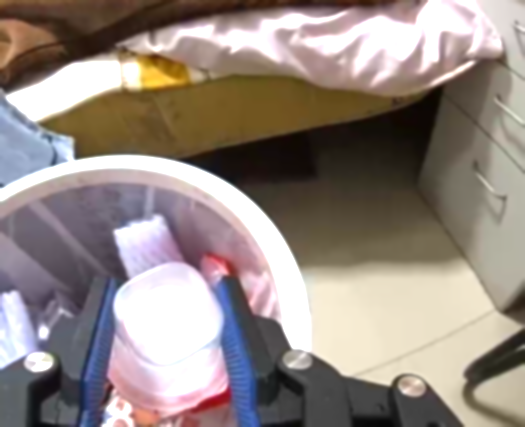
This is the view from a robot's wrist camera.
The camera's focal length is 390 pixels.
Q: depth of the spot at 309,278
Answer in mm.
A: 762
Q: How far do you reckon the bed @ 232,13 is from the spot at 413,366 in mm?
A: 665
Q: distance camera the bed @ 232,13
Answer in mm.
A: 534
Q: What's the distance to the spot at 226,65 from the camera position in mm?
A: 557
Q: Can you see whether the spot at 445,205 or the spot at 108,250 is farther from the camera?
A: spot at 445,205
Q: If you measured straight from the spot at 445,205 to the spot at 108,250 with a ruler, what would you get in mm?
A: 743
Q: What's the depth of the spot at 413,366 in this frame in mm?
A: 639
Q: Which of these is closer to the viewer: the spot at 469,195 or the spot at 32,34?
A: spot at 32,34
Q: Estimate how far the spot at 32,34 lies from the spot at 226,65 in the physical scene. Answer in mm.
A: 357
